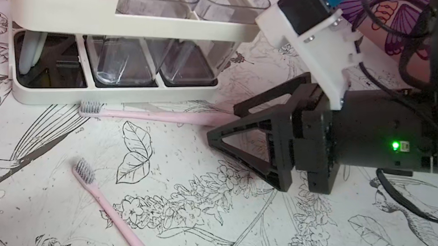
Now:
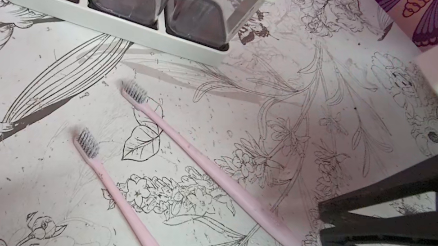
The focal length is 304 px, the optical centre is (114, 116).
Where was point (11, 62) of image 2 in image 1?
[14, 108]
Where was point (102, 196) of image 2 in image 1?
[100, 217]
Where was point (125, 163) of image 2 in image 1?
[119, 186]
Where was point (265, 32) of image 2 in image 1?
[241, 58]
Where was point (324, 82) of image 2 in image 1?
hidden
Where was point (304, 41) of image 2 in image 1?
[277, 62]
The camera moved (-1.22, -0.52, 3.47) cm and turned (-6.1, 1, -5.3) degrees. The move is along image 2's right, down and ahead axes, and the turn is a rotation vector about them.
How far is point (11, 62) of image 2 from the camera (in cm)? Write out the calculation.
In image 1: (14, 108)
Lens distortion: small
Corrected for the turn = (14, 108) rotated by (6.1, -1, 5.3) degrees = (10, 66)
Shift in y = 66 − 62 = 4 px, too small to triangulate
Estimated depth ≈ 23.6 cm
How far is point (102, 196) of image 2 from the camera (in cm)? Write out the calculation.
In image 1: (100, 217)
Lens distortion: small, but non-square pixels can throw off triangulation
Estimated depth ≈ 20.8 cm
